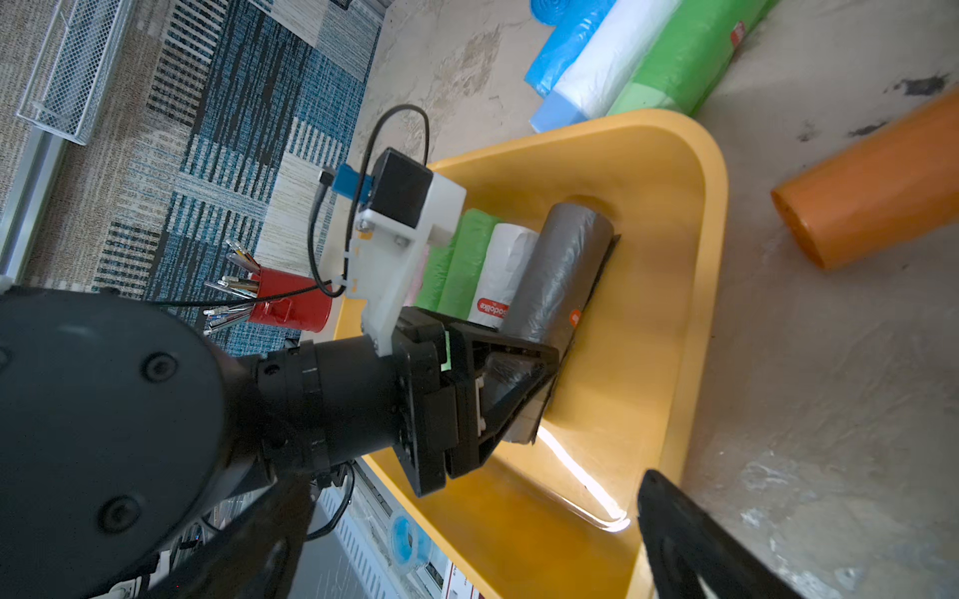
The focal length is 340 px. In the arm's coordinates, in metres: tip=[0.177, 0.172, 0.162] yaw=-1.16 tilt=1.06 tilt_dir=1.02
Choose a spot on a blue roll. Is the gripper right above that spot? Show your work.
Blue roll: at (581, 23)
Going straight down, the gripper lands at: (660, 455)
Offset right in the image ≈ 0.003 m
Offset up in the image ≈ 0.288 m
Image right, in the arm's axes = (cos(yaw), sin(yaw)) = (cos(-1.16), sin(-1.16)) = (0.399, -0.917)
Image up, in the arm's axes = (-sin(yaw), cos(yaw)) = (0.917, 0.399)
Move = offset right * image right + offset up * image up = 0.003 * (0.399, -0.917) + 0.288 * (0.917, 0.399) = (0.265, 0.112) m
New position = tip + move = (0.177, 0.172) + (0.265, 0.112) = (0.442, 0.284) m
Length of the move = sqrt(0.265^2 + 0.112^2) = 0.288 m
Lined up (within 0.02 m)? 0.288 >= 0.02, so no
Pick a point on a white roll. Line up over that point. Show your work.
White roll: at (514, 240)
Going straight down, the gripper lands at: (660, 455)
Offset right in the image ≈ -0.065 m
Offset up in the image ≈ 0.137 m
Image right, in the arm's axes = (cos(yaw), sin(yaw)) = (cos(-1.16), sin(-1.16)) = (0.399, -0.917)
Image up, in the arm's axes = (-sin(yaw), cos(yaw)) = (0.917, 0.399)
Move = offset right * image right + offset up * image up = -0.065 * (0.399, -0.917) + 0.137 * (0.917, 0.399) = (0.100, 0.114) m
New position = tip + move = (0.177, 0.172) + (0.100, 0.114) = (0.277, 0.286) m
Length of the move = sqrt(0.100^2 + 0.114^2) = 0.152 m
Lined up already (within 0.02 m)? 0.152 >= 0.02, so no
